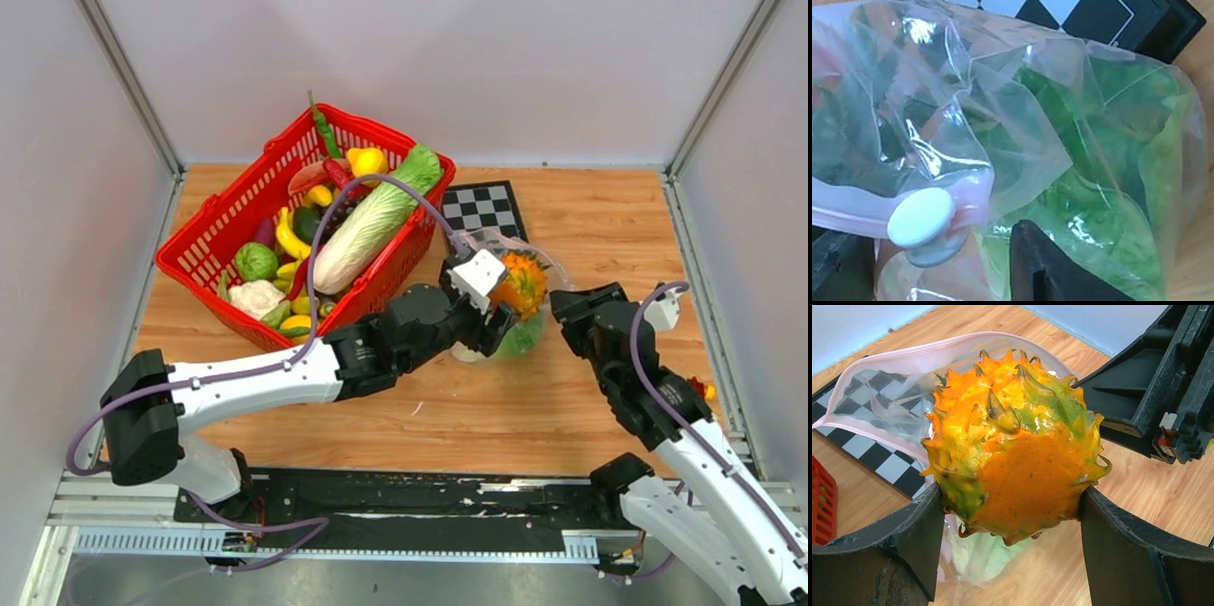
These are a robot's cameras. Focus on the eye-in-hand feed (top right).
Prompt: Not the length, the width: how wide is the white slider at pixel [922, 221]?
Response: 17 millimetres

